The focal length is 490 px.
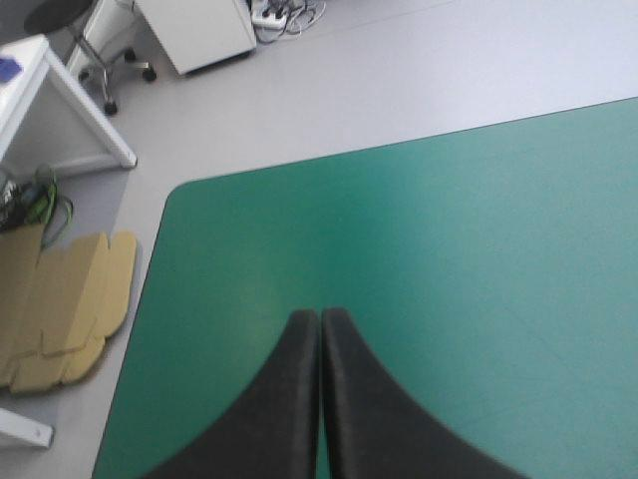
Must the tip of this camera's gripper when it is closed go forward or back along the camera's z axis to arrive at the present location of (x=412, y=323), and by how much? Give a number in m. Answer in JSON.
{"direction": "forward", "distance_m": 0.320}

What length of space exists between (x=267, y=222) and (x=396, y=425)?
487 mm

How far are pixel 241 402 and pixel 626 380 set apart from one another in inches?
15.34

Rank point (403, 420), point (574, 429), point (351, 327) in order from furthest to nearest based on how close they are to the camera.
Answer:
1. point (574, 429)
2. point (351, 327)
3. point (403, 420)

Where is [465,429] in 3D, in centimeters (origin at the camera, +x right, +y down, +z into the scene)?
(11.4, 16.3, 37.9)

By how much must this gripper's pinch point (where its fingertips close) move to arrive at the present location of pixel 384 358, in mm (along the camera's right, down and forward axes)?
(58, 93, 308)

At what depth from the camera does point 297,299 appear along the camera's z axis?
1.579 ft

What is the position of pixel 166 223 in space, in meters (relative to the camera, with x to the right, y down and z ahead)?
(-0.178, 0.009, 0.594)

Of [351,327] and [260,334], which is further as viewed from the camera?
[260,334]

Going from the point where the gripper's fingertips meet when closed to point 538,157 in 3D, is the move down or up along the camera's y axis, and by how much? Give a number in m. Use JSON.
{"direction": "up", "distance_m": 0.091}

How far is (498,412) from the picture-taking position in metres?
0.380

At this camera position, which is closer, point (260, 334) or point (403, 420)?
point (403, 420)

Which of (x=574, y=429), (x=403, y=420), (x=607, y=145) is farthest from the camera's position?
(x=607, y=145)

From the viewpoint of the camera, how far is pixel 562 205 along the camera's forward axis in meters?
0.470

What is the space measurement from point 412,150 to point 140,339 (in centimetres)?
35.6

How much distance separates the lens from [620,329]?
0.391m

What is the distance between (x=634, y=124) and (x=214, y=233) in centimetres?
45.5

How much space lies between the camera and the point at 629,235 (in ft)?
1.425

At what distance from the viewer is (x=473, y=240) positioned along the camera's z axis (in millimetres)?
473

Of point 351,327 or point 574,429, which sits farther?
point 574,429

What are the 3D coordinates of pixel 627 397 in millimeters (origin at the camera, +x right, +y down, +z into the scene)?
(227, 133, 362)

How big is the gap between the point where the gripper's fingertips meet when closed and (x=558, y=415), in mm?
326

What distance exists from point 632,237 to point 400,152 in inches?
9.48

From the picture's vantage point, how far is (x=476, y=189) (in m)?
0.508

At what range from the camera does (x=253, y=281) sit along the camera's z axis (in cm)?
50.7

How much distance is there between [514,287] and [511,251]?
0.037m

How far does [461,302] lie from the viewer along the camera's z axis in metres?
0.439
